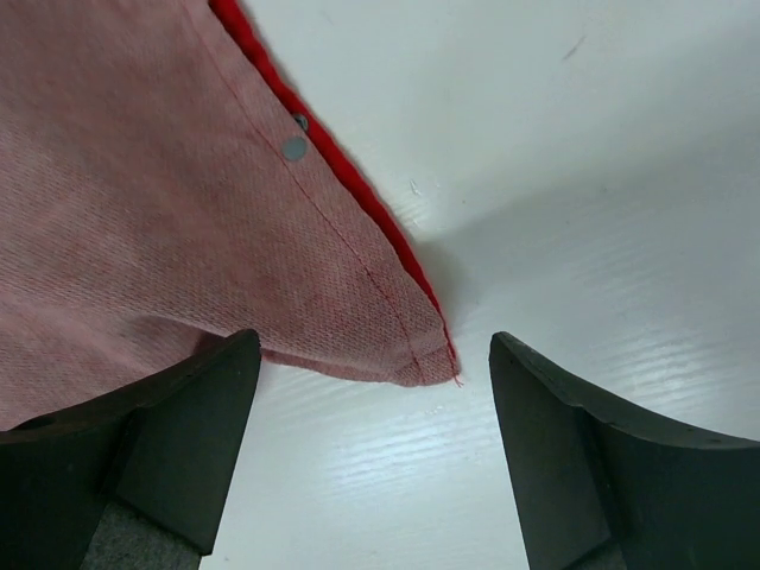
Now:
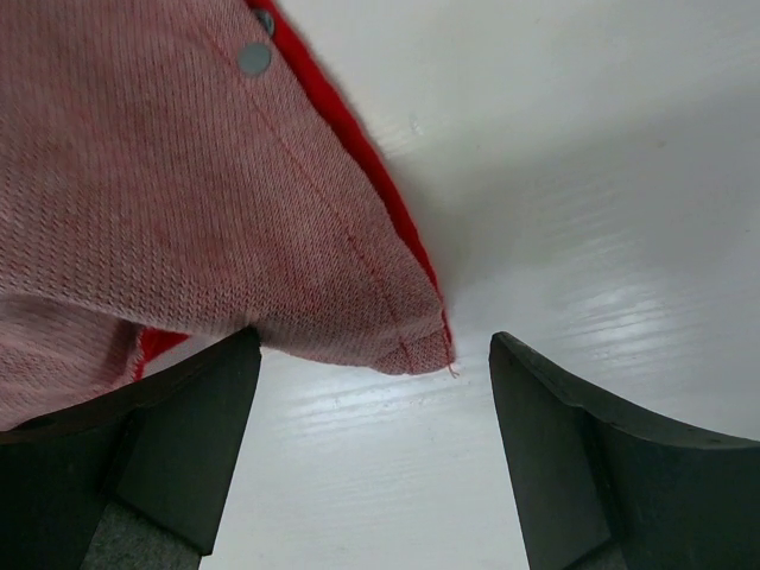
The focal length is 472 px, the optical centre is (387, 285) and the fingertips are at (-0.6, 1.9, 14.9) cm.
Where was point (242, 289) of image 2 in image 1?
[286, 314]
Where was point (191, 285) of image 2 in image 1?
[253, 311]
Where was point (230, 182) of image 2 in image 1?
[279, 236]
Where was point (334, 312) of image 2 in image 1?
[358, 328]
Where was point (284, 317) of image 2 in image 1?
[320, 334]
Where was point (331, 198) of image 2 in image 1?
[353, 245]
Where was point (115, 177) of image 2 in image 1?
[201, 236]
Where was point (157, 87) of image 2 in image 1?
[226, 172]
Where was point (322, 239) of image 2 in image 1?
[347, 274]
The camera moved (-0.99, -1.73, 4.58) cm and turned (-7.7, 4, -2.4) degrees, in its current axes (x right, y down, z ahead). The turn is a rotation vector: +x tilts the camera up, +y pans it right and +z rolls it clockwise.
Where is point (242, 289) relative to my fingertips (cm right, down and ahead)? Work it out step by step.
In image 1: (286, 314)
Lens distortion: small
Without the rotation = (286, 314) rotated by (7.7, -4, 2.4) degrees = (251, 245)
Shift in y = 245 − 289 = -44 px
Pixels from centre = 245 − 285 = -40 px
Depth = (focal length × move down − pixels from centre × move ahead) / shift = (472 × (-1.73) − (-40) × 4.58) / (-44) = (-816.56 − (-183.2)) / (-44) = -633.36 / (-44) = 14.4 cm
Right of the camera = (x − centre x) × depth / focal length = (242 − 387) × 14.4 / 472 = -4.4 cm
Down from the camera = (y − centre y) × depth / focal length = (289 − 285) × 14.4 / 472 = 0.1 cm
From the fingertips = (right, down, depth) − fingertips = (-4.4, 0.1, 14.4) − (-0.6, 1.9, 14.9) = (-3.8, -1.8, -0.5) cm
Would the fingertips close on that exact spot? maybe
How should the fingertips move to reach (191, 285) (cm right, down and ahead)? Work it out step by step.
In image 1: (253, 311)
Lens distortion: small
Without the rotation = (253, 311) rotated by (7.7, -4, 2.4) degrees = (217, 241)
Shift in y = 241 − 285 = -44 px
Pixels from centre = 241 − 285 = -44 px
Depth = (focal length × move down − pixels from centre × move ahead) / shift = (472 × (-1.73) − (-44) × 4.58) / (-44) = (-816.56 − (-201.52)) / (-44) = -615.04 / (-44) = 14.0 cm
Right of the camera = (x − centre x) × depth / focal length = (191 − 387) × 14.0 / 472 = -5.8 cm
Down from the camera = (y − centre y) × depth / focal length = (285 − 285) × 14.0 / 472 = 0.0 cm
From the fingertips = (right, down, depth) − fingertips = (-5.8, 0.0, 14.0) − (-0.6, 1.9, 14.9) = (-5.2, -1.9, -0.9) cm
Would the fingertips close on that exact spot? no
